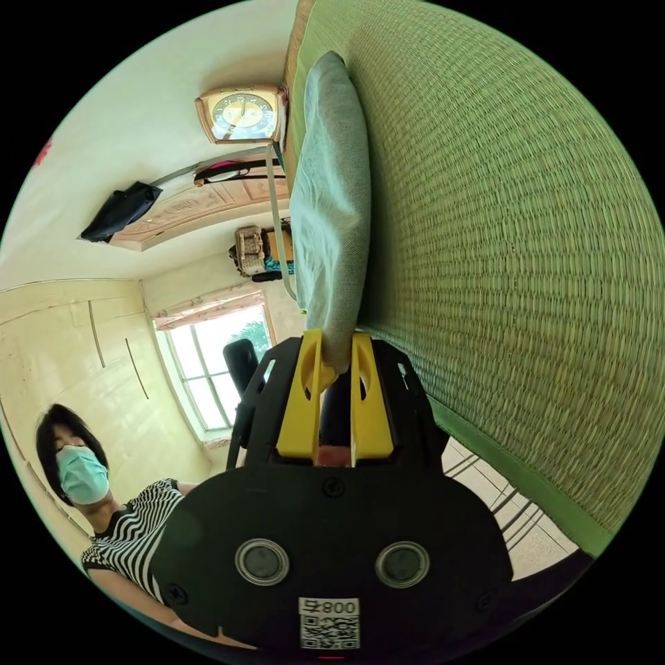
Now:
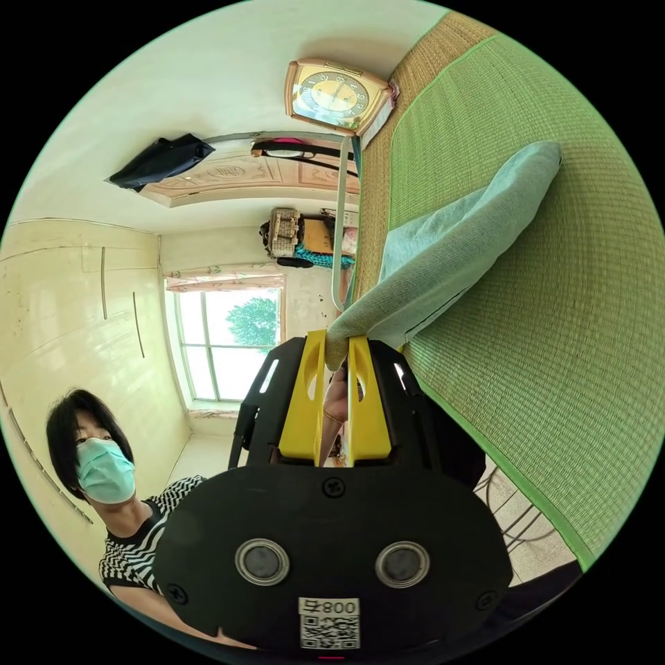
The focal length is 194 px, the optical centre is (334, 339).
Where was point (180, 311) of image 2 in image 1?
[174, 348]
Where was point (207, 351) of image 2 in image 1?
[208, 381]
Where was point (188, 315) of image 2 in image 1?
[183, 350]
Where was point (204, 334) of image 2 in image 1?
[201, 366]
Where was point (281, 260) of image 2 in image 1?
[256, 277]
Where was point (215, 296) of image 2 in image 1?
[204, 326]
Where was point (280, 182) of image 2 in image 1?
[233, 204]
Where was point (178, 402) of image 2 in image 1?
[190, 436]
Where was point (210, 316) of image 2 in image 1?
[203, 346]
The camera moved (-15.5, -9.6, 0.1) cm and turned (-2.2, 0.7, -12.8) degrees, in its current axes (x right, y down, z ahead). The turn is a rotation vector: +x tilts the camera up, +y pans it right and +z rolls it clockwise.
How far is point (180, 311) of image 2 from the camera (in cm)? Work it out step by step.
Match in image 1: (174, 348)
Lens distortion: too large to triangulate
Depth ≈ 262.1 cm
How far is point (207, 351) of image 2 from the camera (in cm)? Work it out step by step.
Match in image 1: (208, 381)
Lens distortion: too large to triangulate
Depth ≈ 290.3 cm
